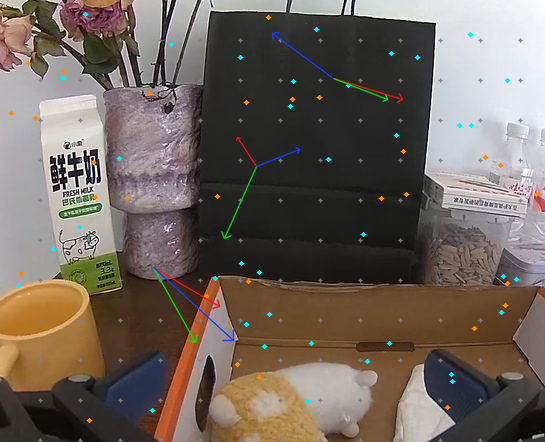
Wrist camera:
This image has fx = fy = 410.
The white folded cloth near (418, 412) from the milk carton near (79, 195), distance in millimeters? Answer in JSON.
{"answer_mm": 395}
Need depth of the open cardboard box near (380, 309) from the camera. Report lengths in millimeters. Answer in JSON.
{"answer_mm": 353}
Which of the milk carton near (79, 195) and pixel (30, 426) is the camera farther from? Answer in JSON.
{"answer": "milk carton near (79, 195)"}
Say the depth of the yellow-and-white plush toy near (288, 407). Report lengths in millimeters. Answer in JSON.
{"answer_mm": 223}
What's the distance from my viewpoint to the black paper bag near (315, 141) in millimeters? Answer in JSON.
{"answer_mm": 434}
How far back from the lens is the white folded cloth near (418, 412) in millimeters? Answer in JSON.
{"answer_mm": 265}
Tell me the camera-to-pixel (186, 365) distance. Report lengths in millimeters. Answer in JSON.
{"answer_mm": 232}
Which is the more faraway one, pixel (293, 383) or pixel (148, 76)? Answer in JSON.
{"answer": "pixel (148, 76)"}
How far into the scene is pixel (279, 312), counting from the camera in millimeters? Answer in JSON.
{"answer_mm": 358}
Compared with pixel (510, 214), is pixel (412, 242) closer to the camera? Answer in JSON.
{"answer": false}
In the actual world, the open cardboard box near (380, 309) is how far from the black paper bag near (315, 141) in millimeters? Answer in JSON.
{"answer_mm": 193}
